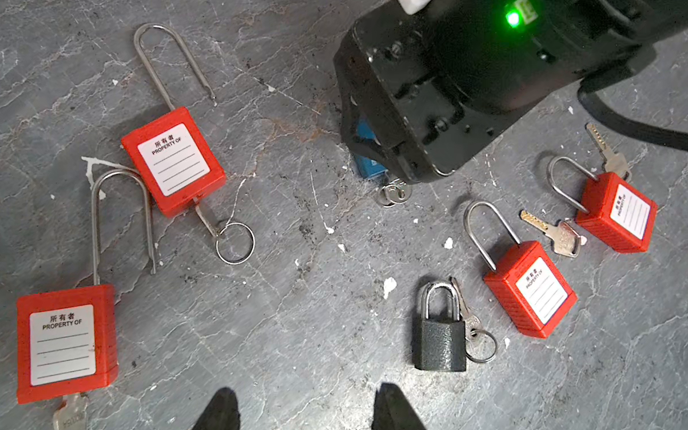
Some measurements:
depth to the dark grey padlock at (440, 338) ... 24 cm.
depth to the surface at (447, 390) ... 25 cm.
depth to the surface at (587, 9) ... 11 cm.
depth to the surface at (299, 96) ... 25 cm.
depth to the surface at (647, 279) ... 32 cm.
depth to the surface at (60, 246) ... 19 cm.
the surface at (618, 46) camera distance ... 12 cm.
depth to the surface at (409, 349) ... 25 cm.
